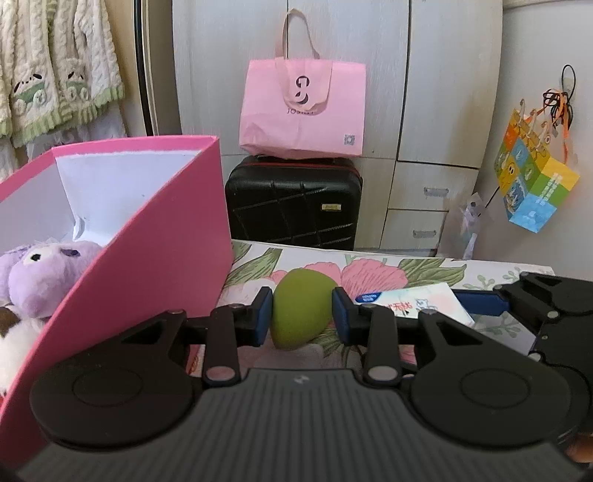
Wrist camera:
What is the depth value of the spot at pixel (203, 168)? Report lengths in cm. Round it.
16 centimeters
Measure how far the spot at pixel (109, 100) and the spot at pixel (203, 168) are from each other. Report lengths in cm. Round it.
87 centimeters
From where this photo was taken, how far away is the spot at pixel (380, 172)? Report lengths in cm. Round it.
88 centimeters
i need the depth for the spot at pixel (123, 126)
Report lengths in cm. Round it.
88 centimeters
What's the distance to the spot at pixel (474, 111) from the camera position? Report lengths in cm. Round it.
72 centimeters
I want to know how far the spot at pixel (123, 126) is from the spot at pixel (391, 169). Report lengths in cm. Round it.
102 centimeters
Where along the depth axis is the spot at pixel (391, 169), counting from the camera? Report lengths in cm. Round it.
87 centimeters
